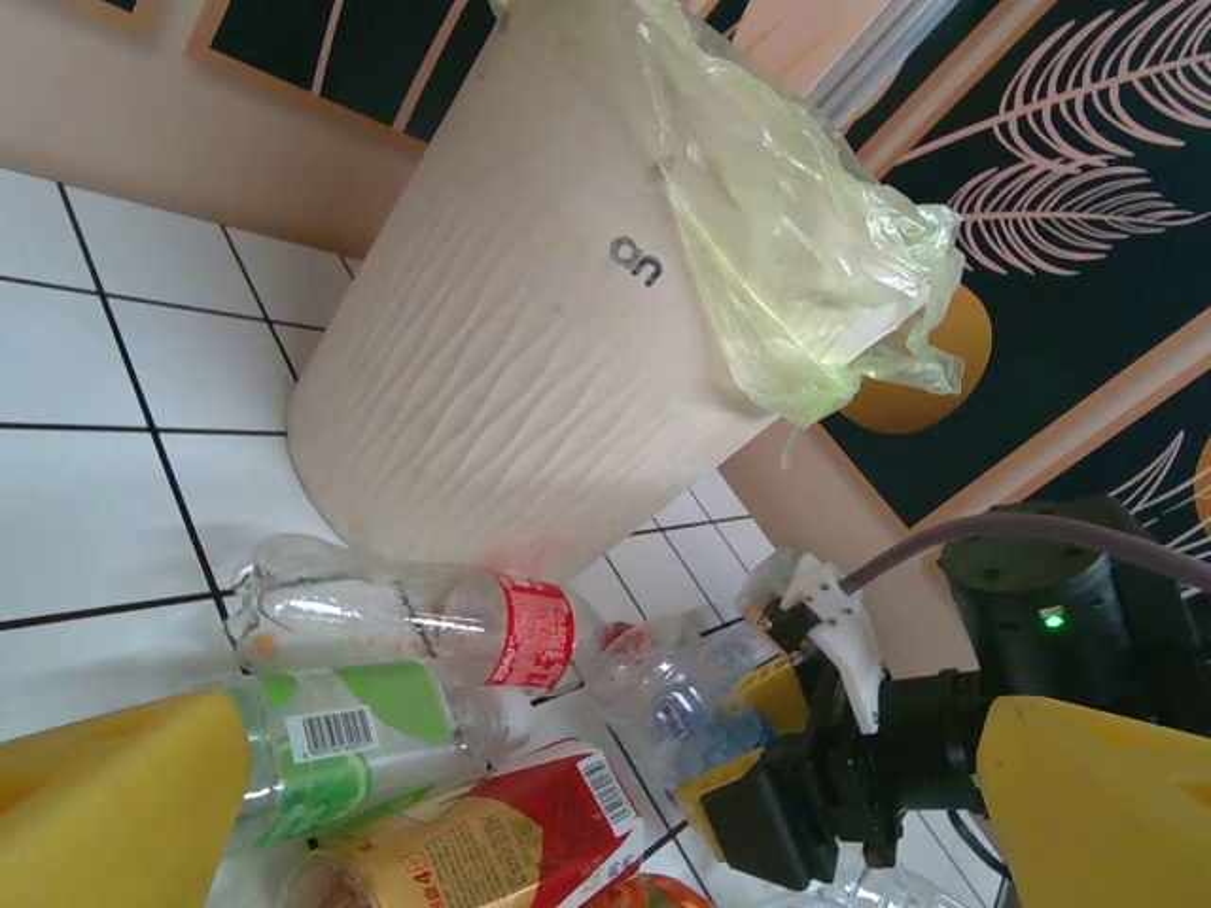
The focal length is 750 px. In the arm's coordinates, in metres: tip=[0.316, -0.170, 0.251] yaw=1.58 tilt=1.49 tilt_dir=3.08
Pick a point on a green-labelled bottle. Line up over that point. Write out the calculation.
Green-labelled bottle: at (360, 729)
Where the gripper would land: below the picture
Gap right in the picture ≈ 0.026 m
Gap up in the picture ≈ 0.121 m
Picture right, in the arm's axes = (cos(yaw), sin(yaw)) = (cos(1.58), sin(1.58)) = (-0.009, 1.000)
Picture up, in the arm's axes = (-sin(yaw), cos(yaw)) = (-1.000, -0.009)
Move = gap right × picture right + gap up × picture up = 0.026 × (-0.009, 1.000) + 0.121 × (-1.000, -0.009) = (-0.121, 0.025) m
New position = tip + move = (0.316, -0.170) + (-0.121, 0.025) = (0.195, -0.145) m
Length of the move = √((-0.121)² + 0.025²) = 0.124 m
Already lined up (within 0.02 m)? 0.124 ≥ 0.02, so no
